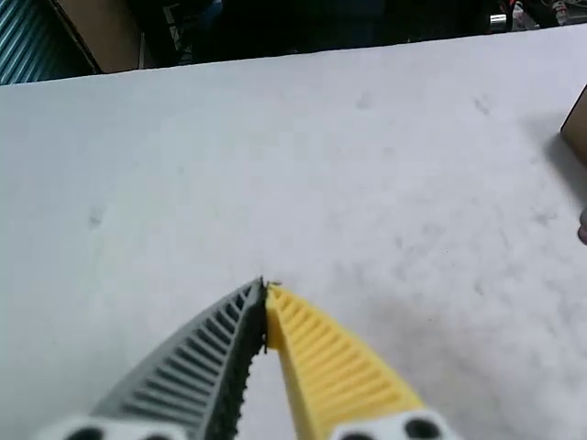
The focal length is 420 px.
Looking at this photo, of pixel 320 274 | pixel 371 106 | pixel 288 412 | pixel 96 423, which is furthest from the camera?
pixel 371 106

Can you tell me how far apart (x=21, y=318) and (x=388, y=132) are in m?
0.29

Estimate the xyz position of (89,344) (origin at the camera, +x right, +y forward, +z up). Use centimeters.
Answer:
(-11.7, 24.8, -7.7)

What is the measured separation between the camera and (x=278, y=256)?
0.28m

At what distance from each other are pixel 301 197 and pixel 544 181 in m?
0.18

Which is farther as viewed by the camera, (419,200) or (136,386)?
(419,200)

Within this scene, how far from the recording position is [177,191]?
0.31 m

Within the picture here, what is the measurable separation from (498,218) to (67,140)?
336 mm

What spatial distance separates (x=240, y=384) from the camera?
3.83 inches

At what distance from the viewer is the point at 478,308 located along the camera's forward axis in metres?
0.25

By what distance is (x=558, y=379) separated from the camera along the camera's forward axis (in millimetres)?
229

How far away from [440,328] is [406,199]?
0.10 metres

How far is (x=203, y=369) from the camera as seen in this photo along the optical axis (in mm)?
90

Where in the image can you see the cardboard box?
(578,128)

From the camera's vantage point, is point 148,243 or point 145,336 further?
point 148,243

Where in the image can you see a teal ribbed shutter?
[23, 41]

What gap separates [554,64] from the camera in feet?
1.25

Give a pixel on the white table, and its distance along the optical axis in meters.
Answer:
(274,147), 0.333 meters

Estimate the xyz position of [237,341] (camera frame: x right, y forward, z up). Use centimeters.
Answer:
(-1.2, 10.0, -3.0)

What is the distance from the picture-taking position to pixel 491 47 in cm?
39.8
